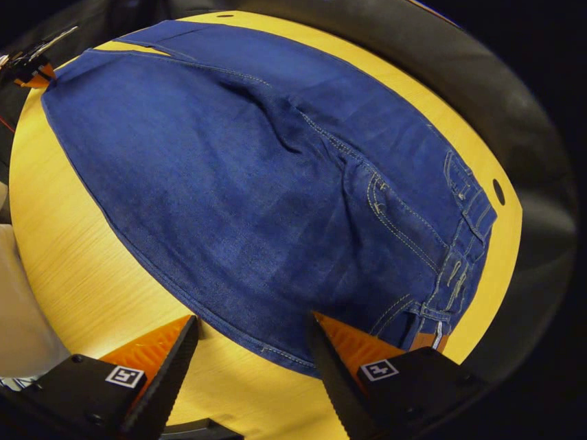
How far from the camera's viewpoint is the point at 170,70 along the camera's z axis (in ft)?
0.54

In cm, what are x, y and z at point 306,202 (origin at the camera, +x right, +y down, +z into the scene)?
(1.0, -1.5, 16.7)

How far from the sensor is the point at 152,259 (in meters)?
0.13

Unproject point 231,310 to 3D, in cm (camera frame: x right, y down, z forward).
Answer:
(-3.9, 7.0, 13.4)

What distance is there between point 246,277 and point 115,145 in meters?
0.17

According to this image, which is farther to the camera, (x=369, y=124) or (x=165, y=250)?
(x=369, y=124)

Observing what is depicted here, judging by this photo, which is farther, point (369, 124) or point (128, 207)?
point (369, 124)

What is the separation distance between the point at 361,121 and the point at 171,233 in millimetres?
214

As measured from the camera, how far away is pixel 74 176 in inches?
4.88

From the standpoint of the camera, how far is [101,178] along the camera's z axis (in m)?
0.13

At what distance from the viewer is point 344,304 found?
0.508 feet

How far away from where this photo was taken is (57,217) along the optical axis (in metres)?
0.11

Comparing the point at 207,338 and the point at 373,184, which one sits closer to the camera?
the point at 207,338

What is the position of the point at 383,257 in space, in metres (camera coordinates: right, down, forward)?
(0.076, 0.034, 0.171)

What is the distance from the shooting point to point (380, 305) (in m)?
0.16

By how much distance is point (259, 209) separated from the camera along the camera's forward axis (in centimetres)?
15.8

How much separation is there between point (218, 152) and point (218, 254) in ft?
0.29

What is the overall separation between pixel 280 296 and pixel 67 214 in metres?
0.20

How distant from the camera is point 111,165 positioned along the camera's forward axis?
13.6 centimetres

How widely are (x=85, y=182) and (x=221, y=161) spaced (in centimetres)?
12.7

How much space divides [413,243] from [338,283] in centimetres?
8.4
